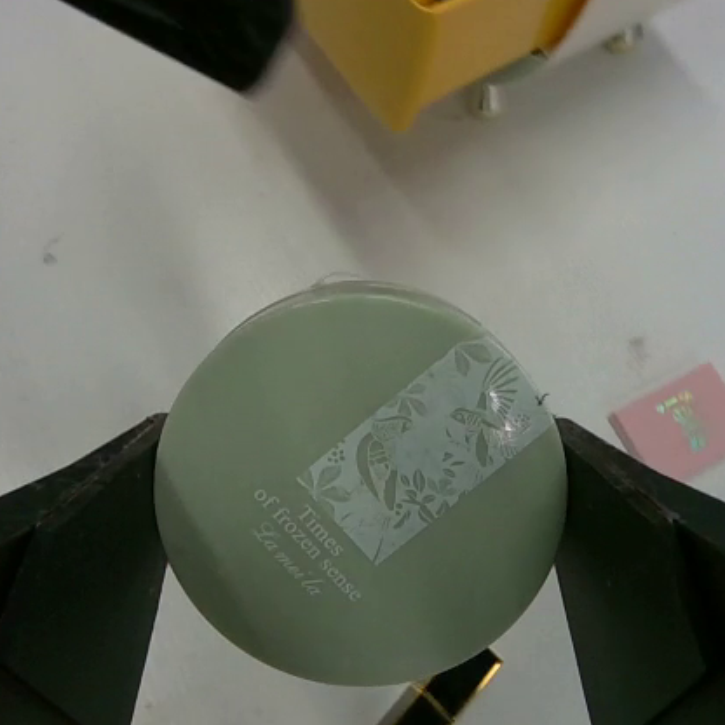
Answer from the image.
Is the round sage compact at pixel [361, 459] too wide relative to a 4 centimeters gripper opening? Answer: yep
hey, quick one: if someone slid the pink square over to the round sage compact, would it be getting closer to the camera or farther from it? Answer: closer
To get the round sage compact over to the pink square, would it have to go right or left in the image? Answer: right
